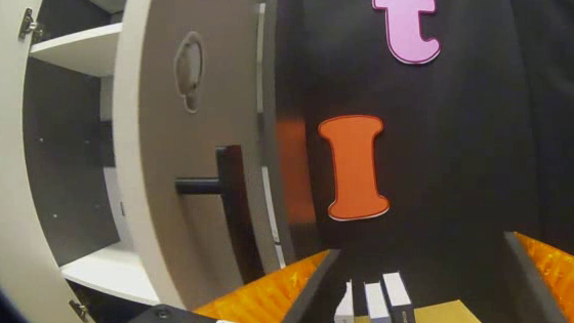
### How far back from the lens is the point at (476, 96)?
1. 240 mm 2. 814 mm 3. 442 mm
2. 814 mm

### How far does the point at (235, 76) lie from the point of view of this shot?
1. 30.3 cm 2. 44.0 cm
1. 30.3 cm

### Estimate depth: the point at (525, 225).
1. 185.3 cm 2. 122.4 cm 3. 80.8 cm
3. 80.8 cm

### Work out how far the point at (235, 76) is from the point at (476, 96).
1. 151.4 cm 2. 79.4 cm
2. 79.4 cm

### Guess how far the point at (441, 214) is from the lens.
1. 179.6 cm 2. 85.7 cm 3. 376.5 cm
2. 85.7 cm

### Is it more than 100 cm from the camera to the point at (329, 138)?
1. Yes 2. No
2. No

